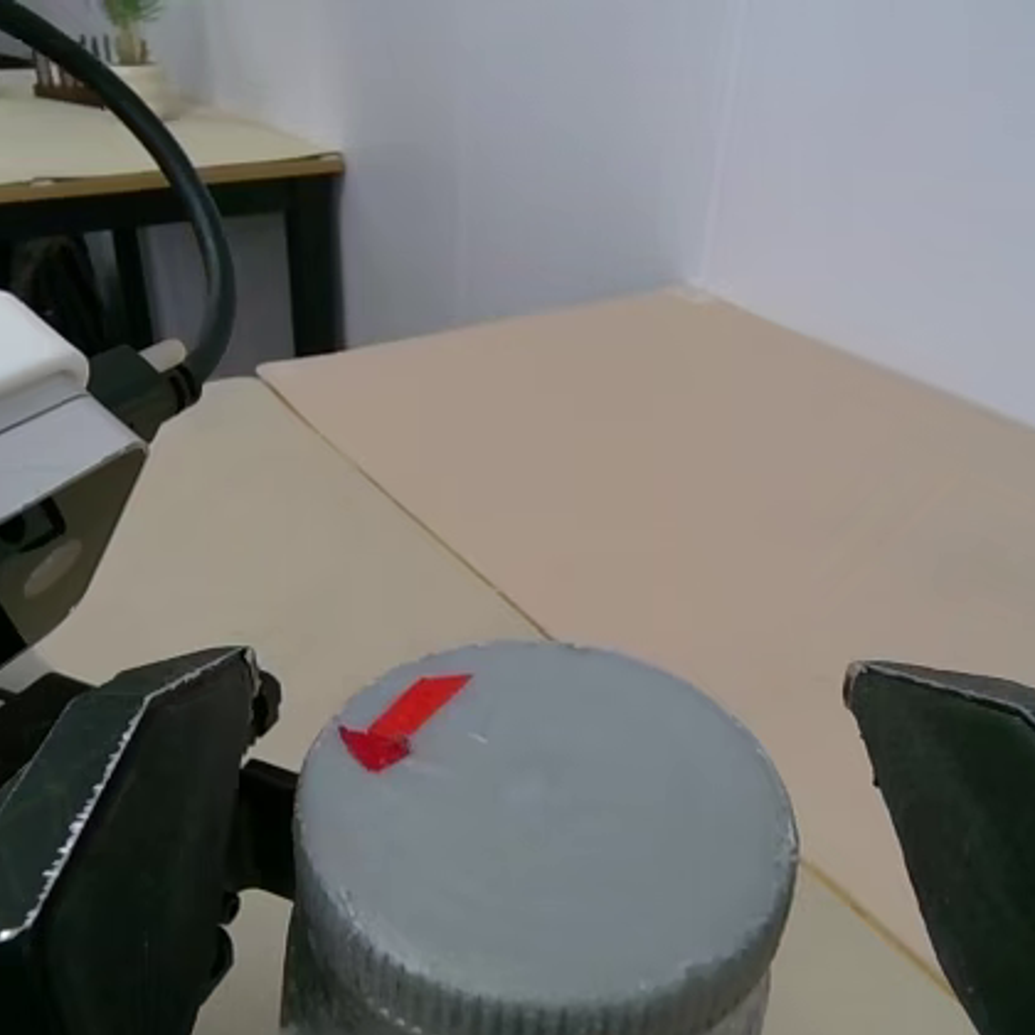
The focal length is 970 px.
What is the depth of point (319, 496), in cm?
52.0
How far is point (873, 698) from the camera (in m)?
0.095
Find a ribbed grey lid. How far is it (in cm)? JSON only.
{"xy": [553, 893], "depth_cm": 7.8}
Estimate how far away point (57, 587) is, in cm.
13.9
